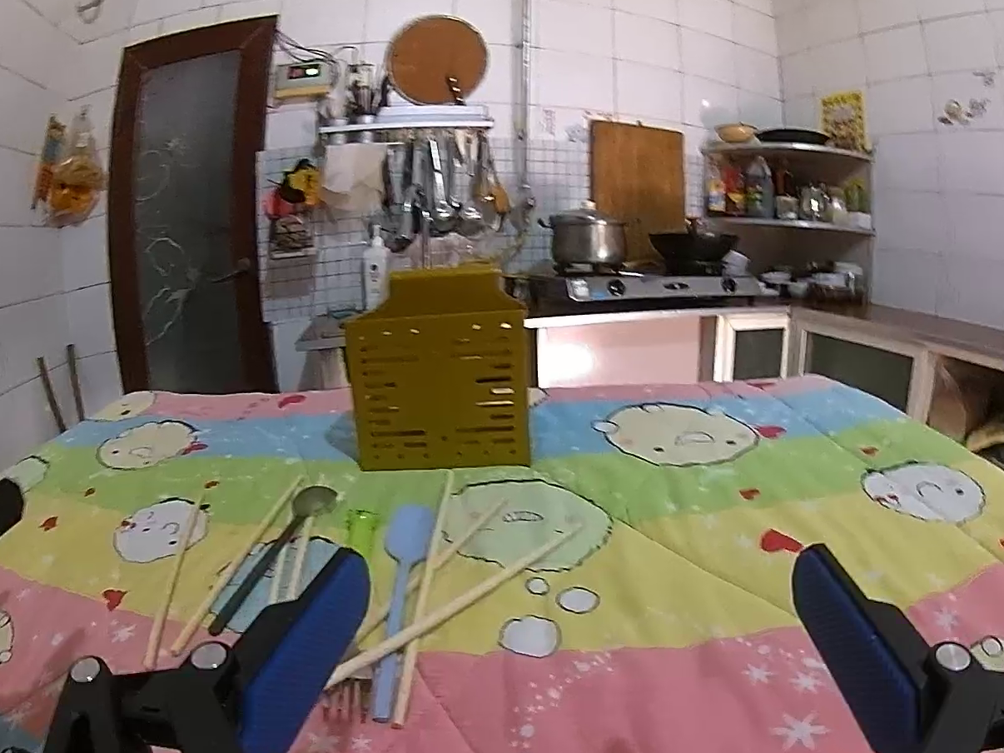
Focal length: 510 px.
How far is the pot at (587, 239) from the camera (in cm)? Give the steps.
Actual size ≈ 22.2 cm
Edges: (551, 238), (622, 234)
Size in pixels = √((622 − 551)² + (238 − 234)²) = 71 px
Distance = focal length × actual size / size in pixels = 510 × 22.2 / 71 = 159.5 cm
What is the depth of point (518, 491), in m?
0.37
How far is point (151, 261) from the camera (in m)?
1.29
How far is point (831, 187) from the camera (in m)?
1.86
